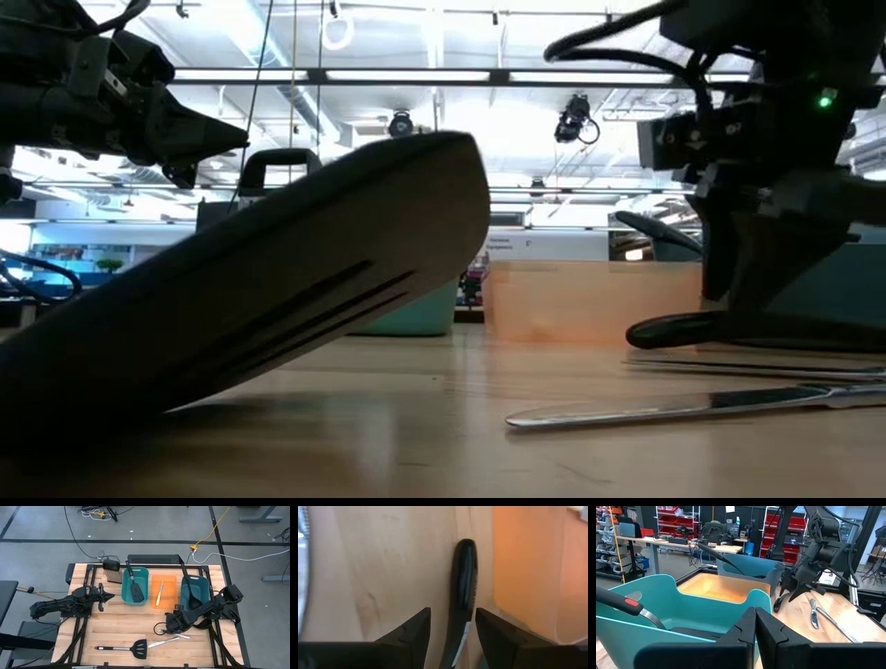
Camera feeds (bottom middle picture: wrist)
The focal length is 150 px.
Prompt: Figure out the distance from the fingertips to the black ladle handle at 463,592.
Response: Around 0.020 meters

